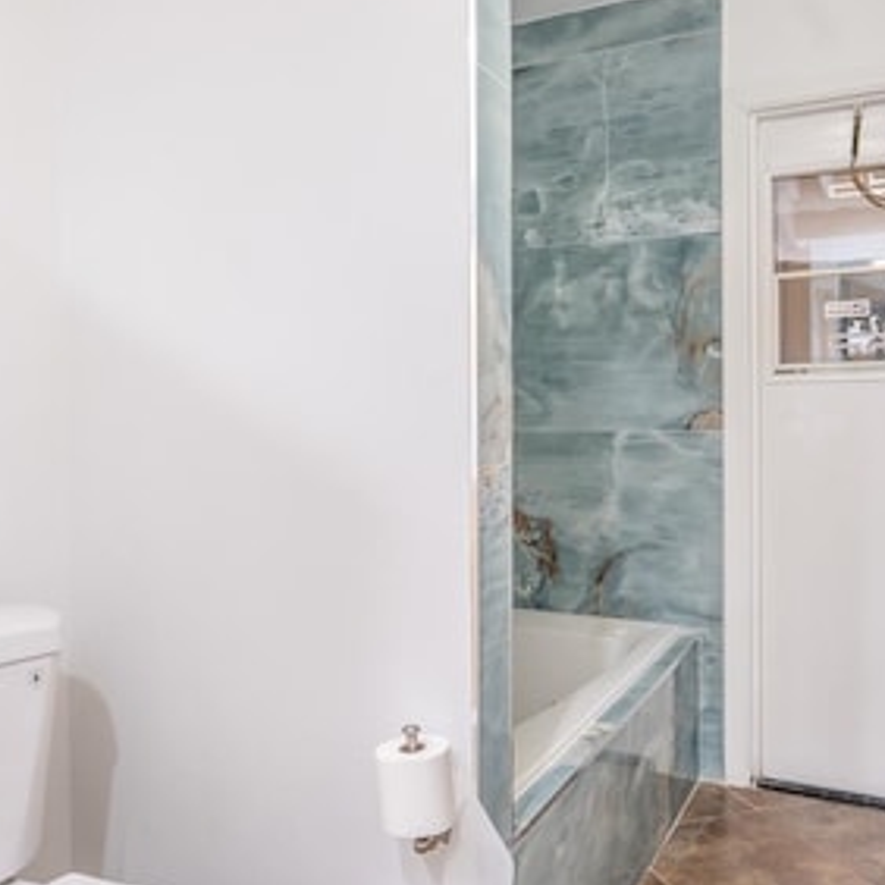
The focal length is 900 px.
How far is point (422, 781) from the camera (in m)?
1.321
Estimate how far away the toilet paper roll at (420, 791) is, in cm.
126.4
